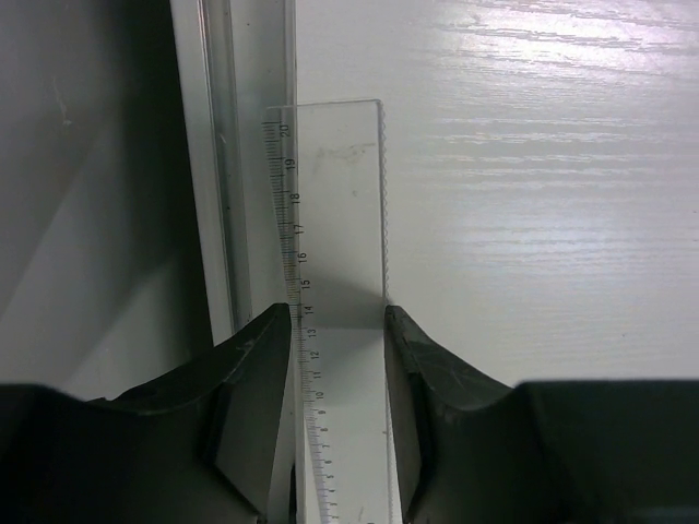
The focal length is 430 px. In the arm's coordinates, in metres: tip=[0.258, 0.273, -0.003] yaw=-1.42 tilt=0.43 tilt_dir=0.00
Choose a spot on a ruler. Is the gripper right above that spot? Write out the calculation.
Ruler: pixel (323, 147)
Spot straight below the gripper: (335, 314)
Offset right in the image ≈ -0.002 m
Offset up in the image ≈ 0.057 m
Image right, in the arm's axes = (cos(yaw), sin(yaw)) = (cos(-1.42), sin(-1.42)) = (0.150, -0.989)
Image up, in the arm's axes = (-sin(yaw), cos(yaw)) = (0.989, 0.150)
Move = offset right × image right + offset up × image up = -0.002 × (0.150, -0.989) + 0.057 × (0.989, 0.150) = (0.056, 0.011) m
New position = tip + move = (0.258, 0.273) + (0.056, 0.011) = (0.314, 0.284) m
Length of the move = √(0.056² + 0.011²) = 0.057 m
Lined up (within 0.02 m)? 0.057 ≥ 0.02, so no
